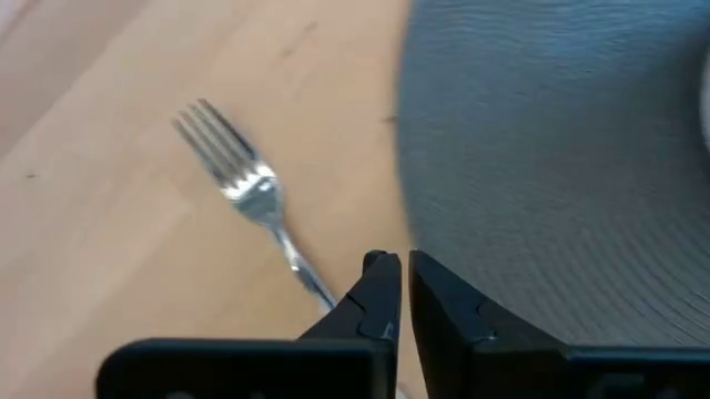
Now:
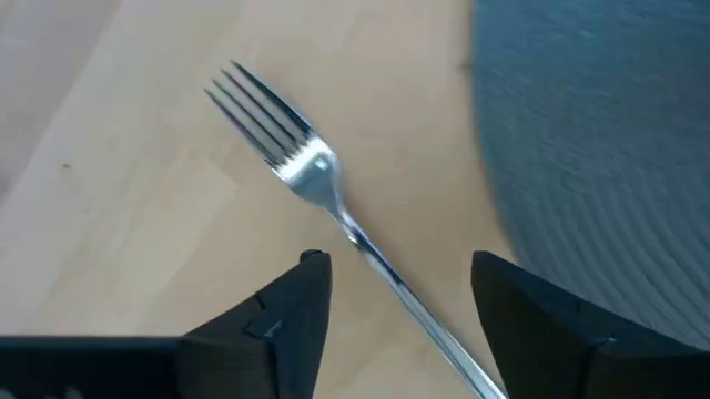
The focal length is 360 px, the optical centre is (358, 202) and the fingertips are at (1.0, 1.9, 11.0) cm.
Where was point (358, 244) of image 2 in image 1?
[292, 259]
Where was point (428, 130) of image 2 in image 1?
[358, 167]
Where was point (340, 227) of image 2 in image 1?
[277, 244]
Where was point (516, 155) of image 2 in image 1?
[429, 193]
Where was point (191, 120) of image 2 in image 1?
[156, 144]
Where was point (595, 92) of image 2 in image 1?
[494, 148]
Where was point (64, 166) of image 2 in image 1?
[30, 176]
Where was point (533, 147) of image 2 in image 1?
[442, 187]
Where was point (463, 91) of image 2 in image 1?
[388, 139]
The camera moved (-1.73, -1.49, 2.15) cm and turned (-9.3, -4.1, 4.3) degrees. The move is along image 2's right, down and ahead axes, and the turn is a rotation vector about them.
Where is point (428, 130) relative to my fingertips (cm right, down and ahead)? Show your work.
Same point in image 1: (358, 167)
Lens distortion: small
With the camera's turn undone = (358, 167) rotated by (9.3, 4.1, -4.3) degrees = (379, 106)
Parallax in x = 379 - 428 = -49 px
Pixels from centre = 379 - 358 = 21 px
Depth = (focal length · move right - pixels from centre · move ahead) / parallax = (360 · (-1.73) - 21 · 2.15) / (-49) = (-622.8 - 45.15) / (-49) = -667.95 / (-49) = 13.6 cm
Right of the camera = (x - centre x) · depth / focal length = (428 - 358) · 13.6 / 360 = 2.6 cm
Down from the camera = (y - centre y) · depth / focal length = (130 - 202) · 13.6 / 360 = -2.7 cm
Offset = (right, down, depth) - fingertips = (2.6, -2.7, 13.6) - (1.0, 1.9, 11.0) = (1.6, -4.6, 2.6) cm
Between the fingers? no
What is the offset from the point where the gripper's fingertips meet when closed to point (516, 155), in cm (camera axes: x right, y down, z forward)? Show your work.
Same point in image 1: (429, 193)
Lens distortion: small
With the camera's turn undone = (429, 193) rotated by (9.3, 4.1, -4.3) degrees = (455, 127)
Parallax in x = 455 - 516 = -61 px
Pixels from centre = 455 - 358 = 97 px
Depth = (focal length · move right - pixels from centre · move ahead) / parallax = (360 · (-1.73) - 97 · 2.15) / (-61) = (-622.8 - 208.55) / (-61) = -831.35 / (-61) = 13.6 cm
Right of the camera = (x - centre x) · depth / focal length = (516 - 358) · 13.6 / 360 = 6.0 cm
Down from the camera = (y - centre y) · depth / focal length = (155 - 202) · 13.6 / 360 = -1.8 cm
Offset = (right, down, depth) - fingertips = (6.0, -1.8, 13.6) - (1.0, 1.9, 11.0) = (5.0, -3.7, 2.6) cm
Between the fingers? no
